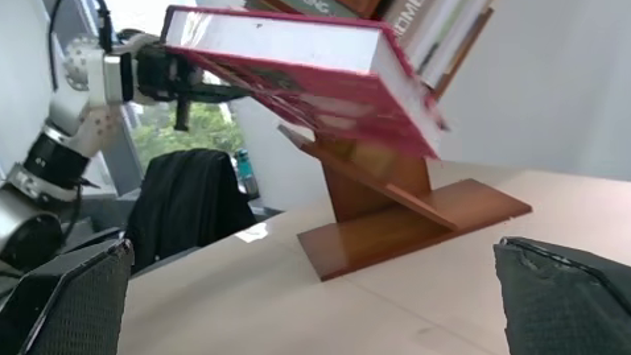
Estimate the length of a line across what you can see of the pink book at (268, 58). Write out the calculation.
True size ~ 24.2 cm
Opposite edges: (164, 34), (430, 96)
Size in the image = sqrt((430 - 164)**2 + (96 - 34)**2) = 273 px
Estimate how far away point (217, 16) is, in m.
0.431
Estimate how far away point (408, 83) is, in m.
0.401
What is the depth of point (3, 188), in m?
0.553
